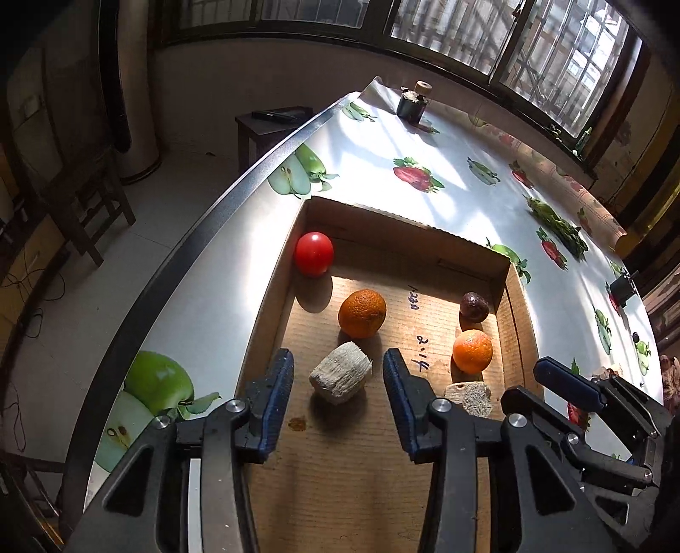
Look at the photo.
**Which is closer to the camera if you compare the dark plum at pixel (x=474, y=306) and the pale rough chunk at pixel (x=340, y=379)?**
the pale rough chunk

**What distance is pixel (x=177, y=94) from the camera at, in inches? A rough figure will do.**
41 inches

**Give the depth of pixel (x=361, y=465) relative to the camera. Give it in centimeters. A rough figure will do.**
13 centimeters

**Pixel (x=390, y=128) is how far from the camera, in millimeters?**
416 millimeters

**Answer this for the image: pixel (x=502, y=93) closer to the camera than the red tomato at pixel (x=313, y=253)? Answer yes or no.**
no

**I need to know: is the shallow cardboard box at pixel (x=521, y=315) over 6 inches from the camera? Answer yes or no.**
yes

